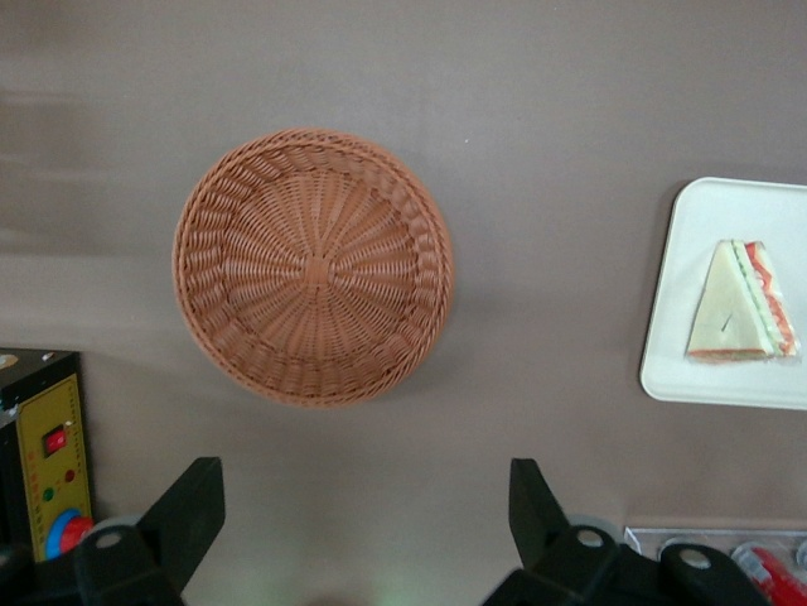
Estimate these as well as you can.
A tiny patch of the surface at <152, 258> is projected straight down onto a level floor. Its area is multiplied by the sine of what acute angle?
90 deg

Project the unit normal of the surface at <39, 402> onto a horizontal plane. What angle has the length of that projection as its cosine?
2 deg

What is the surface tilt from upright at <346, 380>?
32 deg

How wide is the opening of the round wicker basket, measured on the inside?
272 mm

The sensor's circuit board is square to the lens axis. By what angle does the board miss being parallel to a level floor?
13 deg

